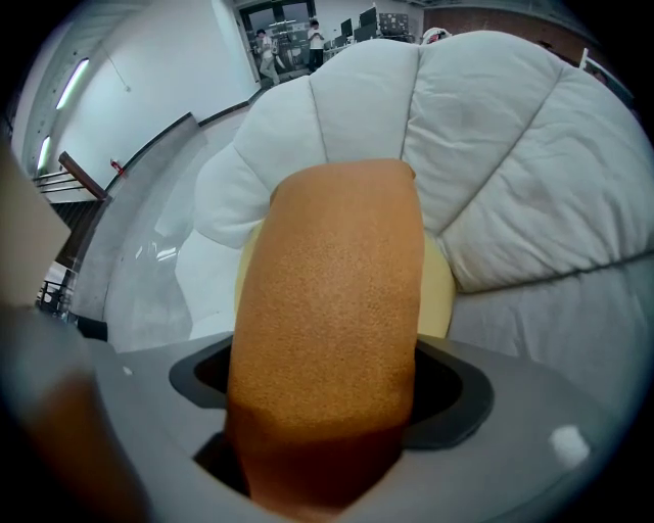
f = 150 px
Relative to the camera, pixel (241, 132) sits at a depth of 0.25 metres.
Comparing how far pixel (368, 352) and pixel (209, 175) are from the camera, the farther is pixel (209, 175).
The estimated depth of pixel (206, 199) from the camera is 0.27 metres.
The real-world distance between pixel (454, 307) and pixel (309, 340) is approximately 0.24 metres.
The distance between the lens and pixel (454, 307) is 0.19 metres.
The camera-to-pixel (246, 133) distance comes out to 0.25 metres.
